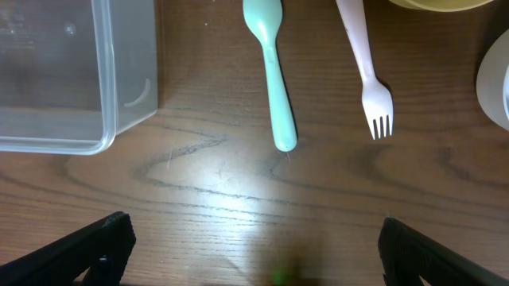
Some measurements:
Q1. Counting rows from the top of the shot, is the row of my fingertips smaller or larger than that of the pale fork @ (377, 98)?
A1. larger

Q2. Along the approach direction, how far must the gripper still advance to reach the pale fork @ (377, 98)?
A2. 0.16 m

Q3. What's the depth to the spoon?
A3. 0.25 m

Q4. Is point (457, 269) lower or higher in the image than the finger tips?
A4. lower

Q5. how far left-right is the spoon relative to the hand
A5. 0.03 m to the right

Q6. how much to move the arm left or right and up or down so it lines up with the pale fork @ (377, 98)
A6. 0.11 m to the right / 0.01 m up

